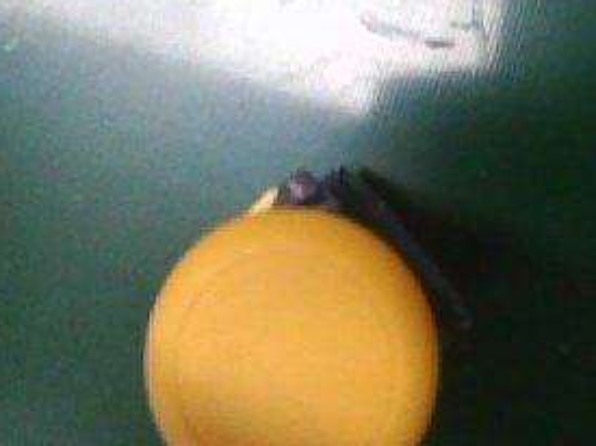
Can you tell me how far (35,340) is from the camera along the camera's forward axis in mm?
223

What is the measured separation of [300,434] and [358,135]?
3.61 inches

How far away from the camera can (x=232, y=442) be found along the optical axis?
13.1 cm

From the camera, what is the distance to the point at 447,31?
20.5 centimetres

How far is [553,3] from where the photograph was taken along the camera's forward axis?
20.2cm

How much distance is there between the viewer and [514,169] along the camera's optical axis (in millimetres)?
206

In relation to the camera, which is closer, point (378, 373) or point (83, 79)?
point (378, 373)

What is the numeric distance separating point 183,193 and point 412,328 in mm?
97

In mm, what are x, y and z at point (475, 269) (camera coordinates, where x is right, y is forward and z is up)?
(35, 209, -9)

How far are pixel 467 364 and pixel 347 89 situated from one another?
0.191 ft

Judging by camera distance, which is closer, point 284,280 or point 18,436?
point 284,280

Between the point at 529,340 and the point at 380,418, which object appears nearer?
the point at 380,418

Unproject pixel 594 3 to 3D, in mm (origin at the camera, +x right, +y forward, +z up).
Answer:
(57, 201, 42)

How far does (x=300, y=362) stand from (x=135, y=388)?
99 mm

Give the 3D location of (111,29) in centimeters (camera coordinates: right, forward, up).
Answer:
(-3.8, 21.6, 3.9)

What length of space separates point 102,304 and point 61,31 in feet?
0.18

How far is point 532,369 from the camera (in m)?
0.21

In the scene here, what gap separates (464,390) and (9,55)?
0.11 meters

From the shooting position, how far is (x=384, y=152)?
209 millimetres

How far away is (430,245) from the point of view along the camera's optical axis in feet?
0.69

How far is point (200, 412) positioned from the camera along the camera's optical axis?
131 mm
